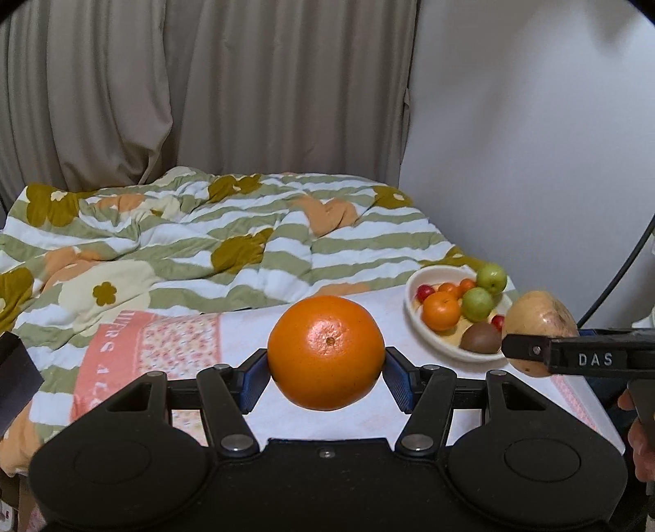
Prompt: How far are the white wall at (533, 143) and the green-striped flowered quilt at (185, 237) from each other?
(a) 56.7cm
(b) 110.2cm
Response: (b) 110.2cm

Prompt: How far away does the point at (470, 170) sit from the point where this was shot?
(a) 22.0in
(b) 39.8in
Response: (b) 39.8in

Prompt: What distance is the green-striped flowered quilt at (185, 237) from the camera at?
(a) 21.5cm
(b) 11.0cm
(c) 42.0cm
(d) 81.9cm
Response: (d) 81.9cm

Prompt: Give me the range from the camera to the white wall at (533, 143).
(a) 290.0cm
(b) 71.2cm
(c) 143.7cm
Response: (b) 71.2cm

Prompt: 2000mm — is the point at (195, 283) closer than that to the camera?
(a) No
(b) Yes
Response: (b) Yes

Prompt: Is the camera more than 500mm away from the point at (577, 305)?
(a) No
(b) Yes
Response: (b) Yes

